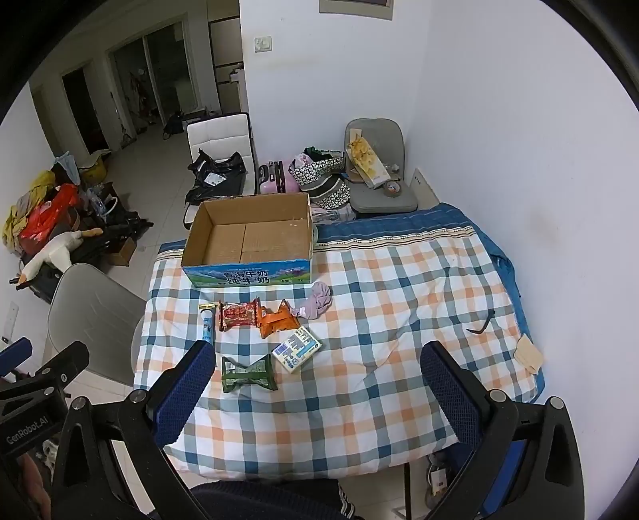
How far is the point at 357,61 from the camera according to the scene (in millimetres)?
942

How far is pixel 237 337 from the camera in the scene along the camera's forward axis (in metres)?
0.55

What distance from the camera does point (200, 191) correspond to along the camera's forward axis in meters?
1.25

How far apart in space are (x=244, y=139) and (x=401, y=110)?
37.57 inches

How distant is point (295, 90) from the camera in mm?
1079

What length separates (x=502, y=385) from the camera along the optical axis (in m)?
0.47

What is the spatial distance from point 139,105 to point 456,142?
5.25 m

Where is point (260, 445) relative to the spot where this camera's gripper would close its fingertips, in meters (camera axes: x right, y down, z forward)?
(-0.116, 0.314, 0.268)

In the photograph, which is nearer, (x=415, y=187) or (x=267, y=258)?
(x=267, y=258)

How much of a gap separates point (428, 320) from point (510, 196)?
1.727ft

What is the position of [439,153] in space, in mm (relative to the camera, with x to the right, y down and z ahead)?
(609, -595, 1027)

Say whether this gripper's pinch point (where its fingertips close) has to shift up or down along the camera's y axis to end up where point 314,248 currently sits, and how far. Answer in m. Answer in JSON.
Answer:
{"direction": "up", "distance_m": 0.103}

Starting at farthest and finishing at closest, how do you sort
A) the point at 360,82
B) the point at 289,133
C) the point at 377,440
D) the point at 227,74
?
the point at 227,74, the point at 289,133, the point at 360,82, the point at 377,440

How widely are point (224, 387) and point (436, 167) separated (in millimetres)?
1287

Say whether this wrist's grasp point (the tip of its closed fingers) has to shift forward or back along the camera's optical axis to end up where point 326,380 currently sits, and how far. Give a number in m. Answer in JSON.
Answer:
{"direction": "forward", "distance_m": 0.366}

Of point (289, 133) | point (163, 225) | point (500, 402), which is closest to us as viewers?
point (500, 402)

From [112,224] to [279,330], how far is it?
1901mm

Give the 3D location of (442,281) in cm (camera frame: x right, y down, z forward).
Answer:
(34.8, 2.8, 62.5)

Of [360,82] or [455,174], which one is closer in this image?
[455,174]

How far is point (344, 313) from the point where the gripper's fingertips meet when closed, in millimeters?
472

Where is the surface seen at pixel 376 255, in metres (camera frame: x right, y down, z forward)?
(0.168, -0.047, 0.695)

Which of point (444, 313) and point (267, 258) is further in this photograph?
point (267, 258)

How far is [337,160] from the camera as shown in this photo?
1342mm

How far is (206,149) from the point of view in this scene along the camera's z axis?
1.25 metres

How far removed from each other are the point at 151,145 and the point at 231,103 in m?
1.42

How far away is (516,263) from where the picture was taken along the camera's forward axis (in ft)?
2.05

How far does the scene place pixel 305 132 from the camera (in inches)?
51.34
